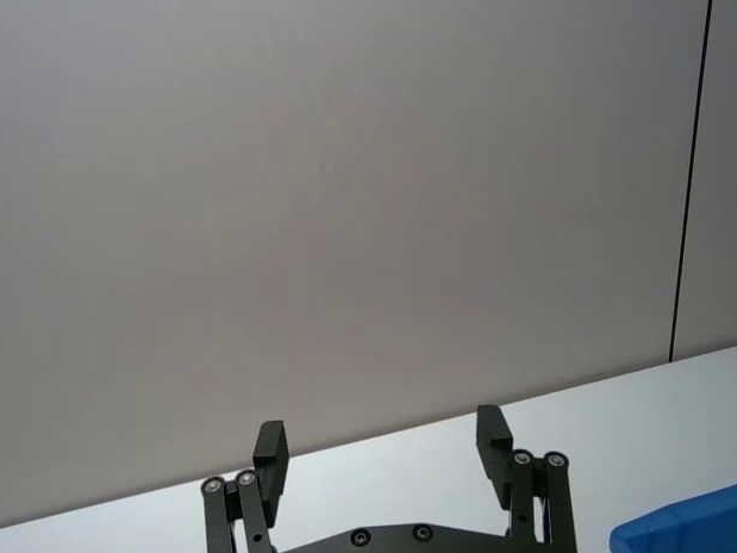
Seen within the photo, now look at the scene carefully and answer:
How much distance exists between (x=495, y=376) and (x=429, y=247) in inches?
7.35

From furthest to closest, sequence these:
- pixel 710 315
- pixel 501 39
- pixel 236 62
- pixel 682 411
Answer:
1. pixel 710 315
2. pixel 682 411
3. pixel 501 39
4. pixel 236 62

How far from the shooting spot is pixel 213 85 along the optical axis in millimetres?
384

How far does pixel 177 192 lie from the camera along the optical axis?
41.1 cm

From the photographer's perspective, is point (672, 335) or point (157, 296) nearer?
point (157, 296)

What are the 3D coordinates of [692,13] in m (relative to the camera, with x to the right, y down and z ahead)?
(0.299, -0.243, 0.428)

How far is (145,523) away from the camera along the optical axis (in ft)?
1.590

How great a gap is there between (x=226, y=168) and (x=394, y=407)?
1.041 feet

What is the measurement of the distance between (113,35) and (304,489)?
452 millimetres

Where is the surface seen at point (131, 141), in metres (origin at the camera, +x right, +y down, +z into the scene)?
(-0.199, -0.114, 0.390)

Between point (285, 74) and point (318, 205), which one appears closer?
point (285, 74)

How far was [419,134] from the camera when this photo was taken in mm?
427

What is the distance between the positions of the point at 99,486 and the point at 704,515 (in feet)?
1.859

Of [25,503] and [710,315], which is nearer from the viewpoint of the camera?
[25,503]

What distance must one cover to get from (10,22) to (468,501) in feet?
1.826

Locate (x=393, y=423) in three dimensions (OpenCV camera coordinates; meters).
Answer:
(0.029, 0.172, 0.550)

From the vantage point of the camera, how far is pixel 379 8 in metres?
0.384

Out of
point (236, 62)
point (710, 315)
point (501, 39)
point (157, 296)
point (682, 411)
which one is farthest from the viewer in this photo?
point (710, 315)

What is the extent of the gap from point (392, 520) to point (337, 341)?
0.587 ft

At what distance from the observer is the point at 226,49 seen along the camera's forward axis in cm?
37.6

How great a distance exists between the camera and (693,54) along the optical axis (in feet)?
1.451

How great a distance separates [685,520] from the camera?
0.325 meters

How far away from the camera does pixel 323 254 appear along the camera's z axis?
456 mm
